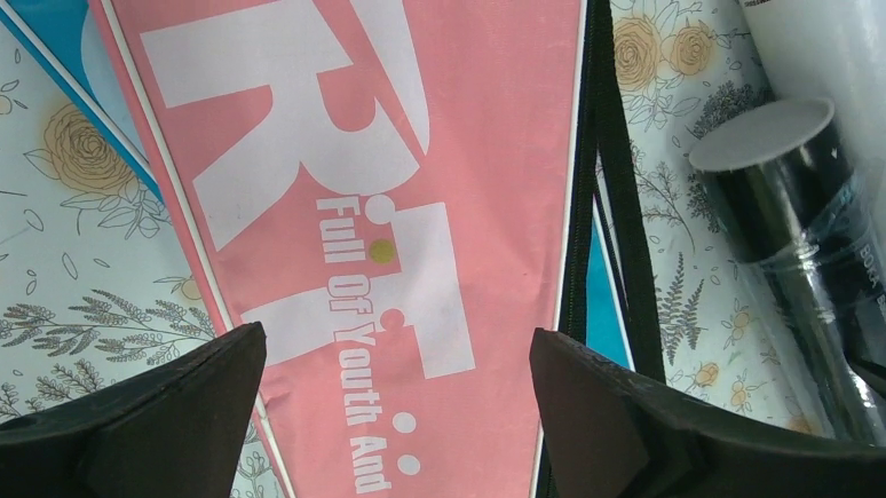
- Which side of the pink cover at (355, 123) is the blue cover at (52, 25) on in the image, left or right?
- Left.
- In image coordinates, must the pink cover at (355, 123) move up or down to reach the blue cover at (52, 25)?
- Up.
